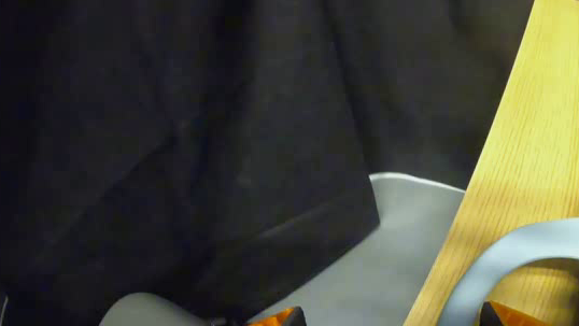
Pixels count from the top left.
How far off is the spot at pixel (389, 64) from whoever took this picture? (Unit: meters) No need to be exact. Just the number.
0.67
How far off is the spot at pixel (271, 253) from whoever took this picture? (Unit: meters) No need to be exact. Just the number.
0.75
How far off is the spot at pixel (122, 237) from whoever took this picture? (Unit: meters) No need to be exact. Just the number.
0.53
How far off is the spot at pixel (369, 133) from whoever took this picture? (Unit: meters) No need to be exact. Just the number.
0.87
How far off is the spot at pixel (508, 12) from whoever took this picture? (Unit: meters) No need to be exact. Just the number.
0.45
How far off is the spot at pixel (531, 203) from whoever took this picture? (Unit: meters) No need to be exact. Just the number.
0.18
